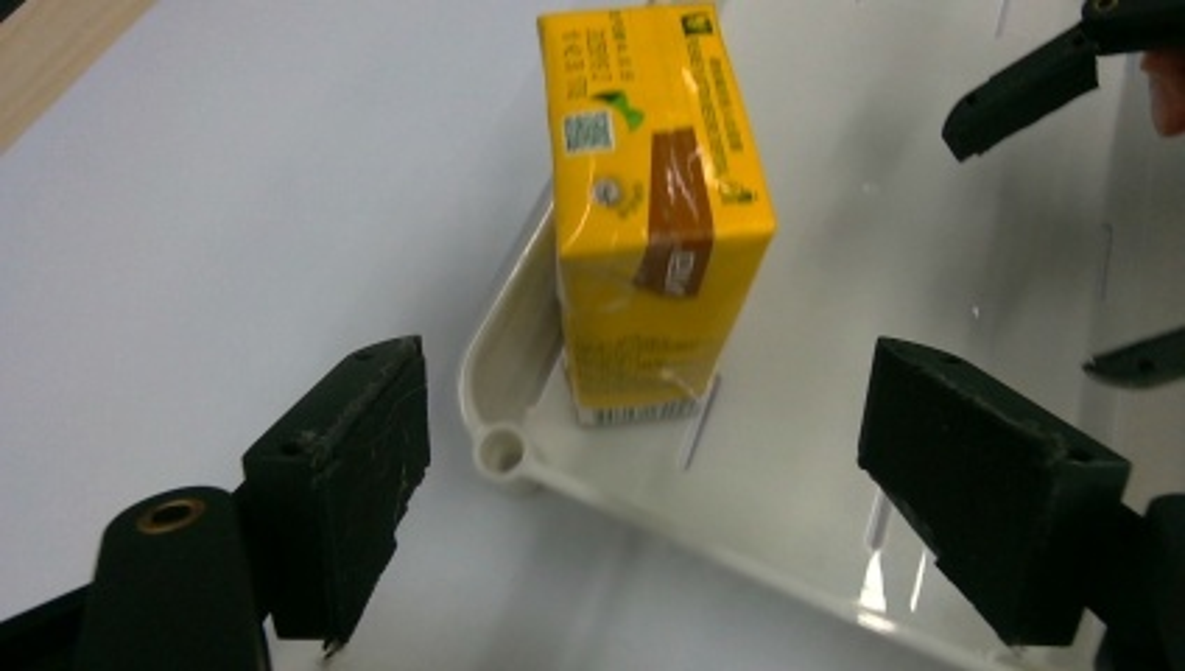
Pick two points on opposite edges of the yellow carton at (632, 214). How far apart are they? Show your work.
Physical size ≈ 4.0 cm
Endpoints: (554, 220), (769, 204)
Size in the image = √((769 − 554)² + (220 − 204)²) = 216 px
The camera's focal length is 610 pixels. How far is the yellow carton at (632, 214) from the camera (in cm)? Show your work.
Depth = focal length × physical size / size in the image = 610 × 4.0 / 216 = 11.3 cm
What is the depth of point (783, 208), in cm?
24.1
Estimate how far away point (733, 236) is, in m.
0.111
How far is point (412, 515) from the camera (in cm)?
19.9
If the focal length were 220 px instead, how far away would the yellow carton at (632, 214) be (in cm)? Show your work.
Depth = focal length × physical size / size in the image = 220 × 4.0 / 216 = 4.1 cm
